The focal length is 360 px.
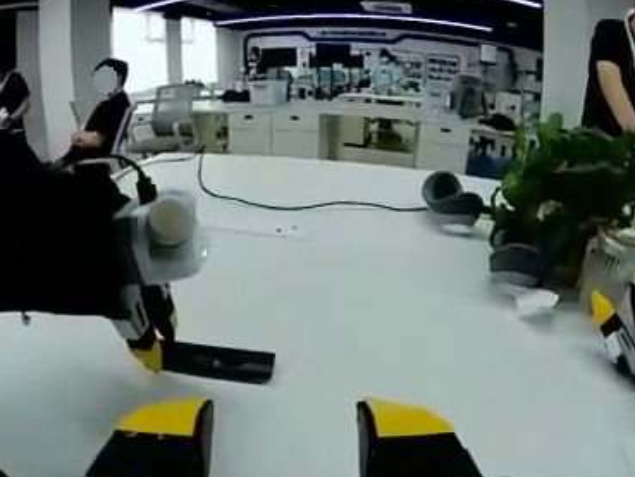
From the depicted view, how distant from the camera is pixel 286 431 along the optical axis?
30.3cm

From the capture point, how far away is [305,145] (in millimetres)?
2705

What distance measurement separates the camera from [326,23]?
16.915 ft

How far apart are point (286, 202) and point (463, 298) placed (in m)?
0.488

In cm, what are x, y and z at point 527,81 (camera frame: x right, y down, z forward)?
(289.1, -210.4, 401.1)

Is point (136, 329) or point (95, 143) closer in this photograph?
point (136, 329)

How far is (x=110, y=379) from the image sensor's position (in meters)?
0.330

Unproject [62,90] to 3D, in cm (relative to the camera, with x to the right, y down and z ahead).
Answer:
(-256.2, -154.1, 281.8)

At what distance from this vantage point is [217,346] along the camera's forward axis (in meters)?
0.387

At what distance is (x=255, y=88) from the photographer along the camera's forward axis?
9.355 ft

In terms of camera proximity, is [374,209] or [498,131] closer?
[374,209]

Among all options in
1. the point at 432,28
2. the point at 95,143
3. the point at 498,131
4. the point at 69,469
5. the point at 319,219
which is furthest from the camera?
the point at 432,28

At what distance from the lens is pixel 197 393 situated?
0.334 m

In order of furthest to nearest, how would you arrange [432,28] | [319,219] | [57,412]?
[432,28] → [319,219] → [57,412]

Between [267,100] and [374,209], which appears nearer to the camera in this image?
[374,209]

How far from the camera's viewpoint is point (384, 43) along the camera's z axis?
4.968 metres

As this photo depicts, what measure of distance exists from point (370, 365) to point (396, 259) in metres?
0.276

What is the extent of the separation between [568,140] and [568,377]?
0.376 m

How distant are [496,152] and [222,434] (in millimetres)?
2845

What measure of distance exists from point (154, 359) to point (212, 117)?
2.841 metres

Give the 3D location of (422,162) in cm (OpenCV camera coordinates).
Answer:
(78.7, -56.2, 259.8)

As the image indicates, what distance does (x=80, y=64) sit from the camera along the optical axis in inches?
111.52

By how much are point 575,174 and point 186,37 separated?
19.145 ft
